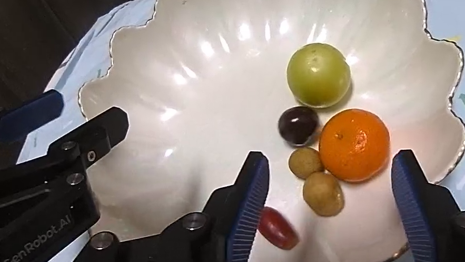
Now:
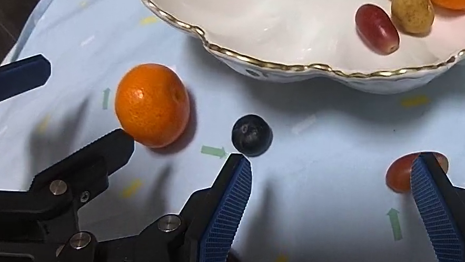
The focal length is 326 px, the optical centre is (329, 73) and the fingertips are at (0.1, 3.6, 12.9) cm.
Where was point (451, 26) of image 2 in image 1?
[357, 197]
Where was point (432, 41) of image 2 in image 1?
[339, 223]
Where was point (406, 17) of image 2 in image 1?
[315, 203]
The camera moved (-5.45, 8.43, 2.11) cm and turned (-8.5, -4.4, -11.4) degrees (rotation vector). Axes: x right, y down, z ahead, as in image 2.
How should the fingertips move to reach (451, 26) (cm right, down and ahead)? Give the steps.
Same point in image 1: (357, 197)
Lens distortion: too large to triangulate
Depth by eye ≈ 18.8 cm
Right of the camera ≈ 7.4 cm
Down from the camera ≈ -2.9 cm
From the fingertips = (right, down, depth) - fingertips = (7.4, -2.9, 18.8) - (0.1, 3.6, 12.9) = (7.3, -6.5, 5.9) cm
Between the fingers? no
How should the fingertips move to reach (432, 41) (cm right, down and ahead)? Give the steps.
Same point in image 1: (339, 223)
Lens distortion: too large to triangulate
Depth by eye ≈ 18.3 cm
Right of the camera ≈ 6.0 cm
Down from the camera ≈ -1.9 cm
From the fingertips = (right, down, depth) - fingertips = (6.0, -1.9, 18.3) - (0.1, 3.6, 12.9) = (5.9, -5.5, 5.4) cm
Between the fingers? no
